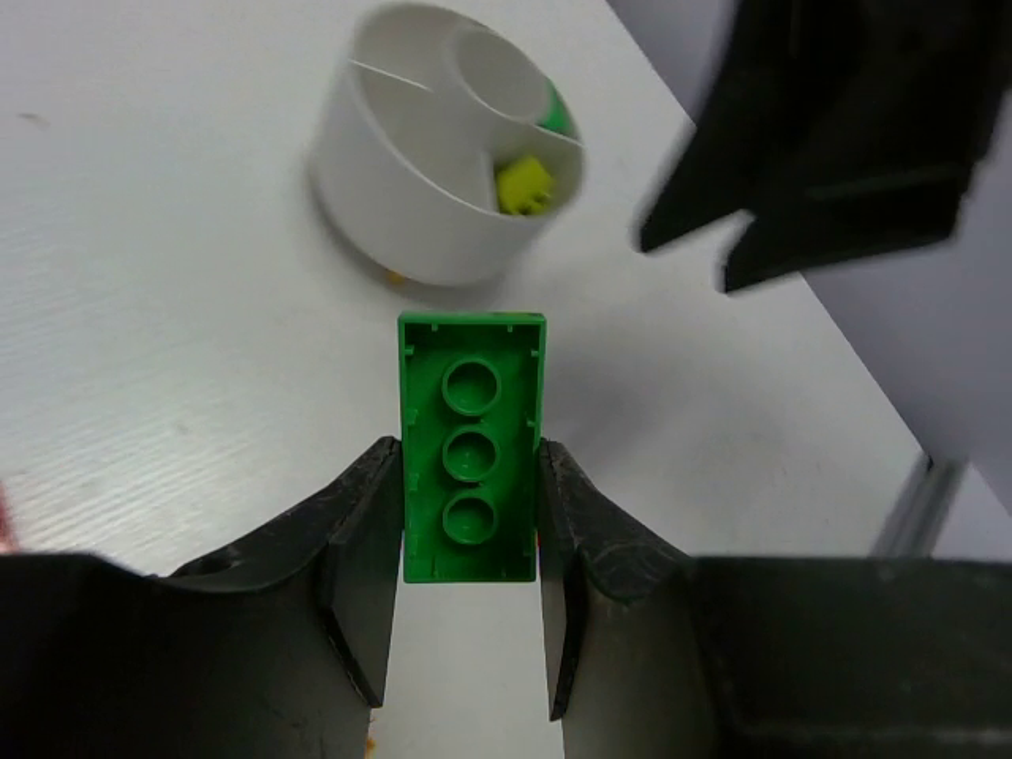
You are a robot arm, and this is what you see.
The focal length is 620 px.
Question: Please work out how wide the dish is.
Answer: 143 mm

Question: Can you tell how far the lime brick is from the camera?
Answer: 344 mm

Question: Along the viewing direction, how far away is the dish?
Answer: 311 mm

